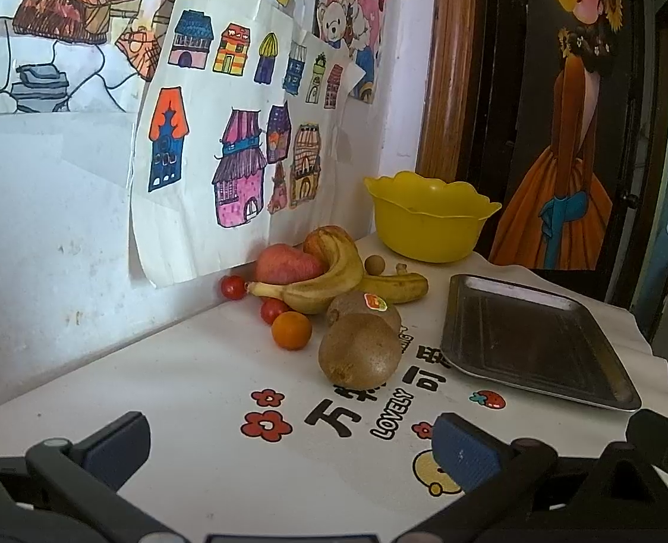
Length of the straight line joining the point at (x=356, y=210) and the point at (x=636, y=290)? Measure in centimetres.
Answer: 225.4
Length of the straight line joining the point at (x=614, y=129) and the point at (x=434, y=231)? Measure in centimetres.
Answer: 104.9
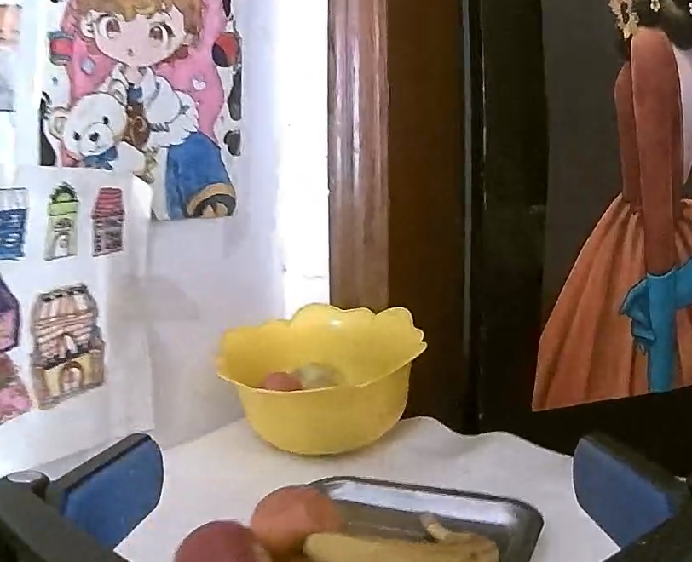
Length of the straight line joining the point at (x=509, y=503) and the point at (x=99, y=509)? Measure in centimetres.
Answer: 43.8
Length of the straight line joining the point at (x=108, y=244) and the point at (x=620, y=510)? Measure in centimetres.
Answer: 54.8
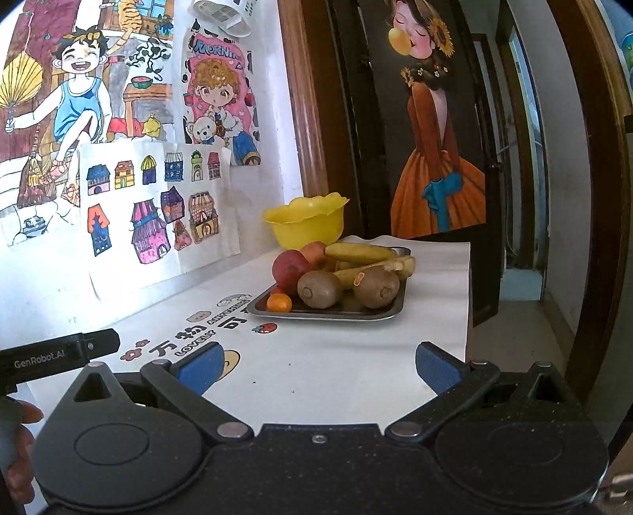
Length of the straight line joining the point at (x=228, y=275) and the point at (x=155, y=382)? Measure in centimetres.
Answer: 56.6
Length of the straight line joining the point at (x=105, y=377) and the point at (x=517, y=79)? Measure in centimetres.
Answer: 273.8
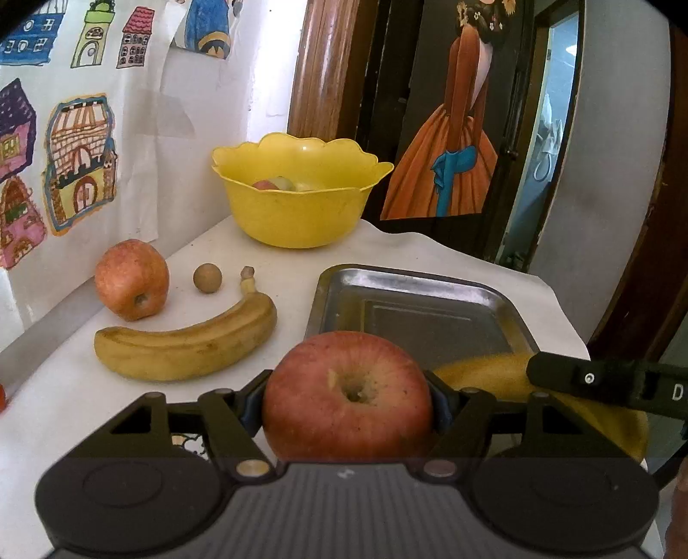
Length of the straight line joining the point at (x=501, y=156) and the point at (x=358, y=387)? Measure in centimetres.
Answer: 127.0
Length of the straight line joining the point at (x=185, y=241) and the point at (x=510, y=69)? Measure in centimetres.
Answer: 120.9
